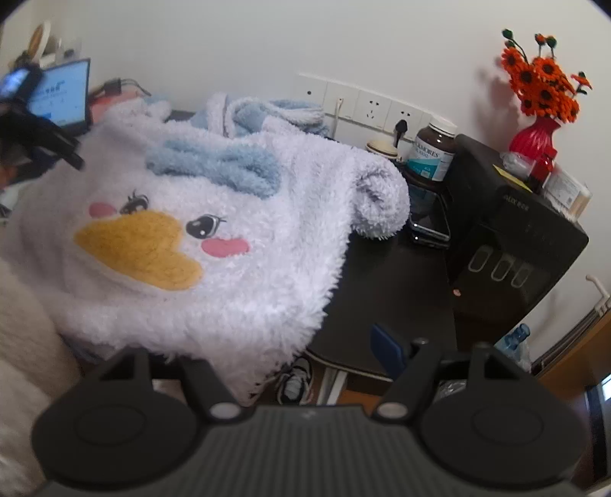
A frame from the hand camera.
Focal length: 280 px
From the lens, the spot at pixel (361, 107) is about 659mm away.
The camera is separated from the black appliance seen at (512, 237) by 398mm.
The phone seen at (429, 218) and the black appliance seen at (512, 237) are 160mm apart.
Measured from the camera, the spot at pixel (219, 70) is 653mm away.
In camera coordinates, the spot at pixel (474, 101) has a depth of 582mm.
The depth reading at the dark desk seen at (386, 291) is 323mm.
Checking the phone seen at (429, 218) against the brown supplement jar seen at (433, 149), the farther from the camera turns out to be the brown supplement jar.
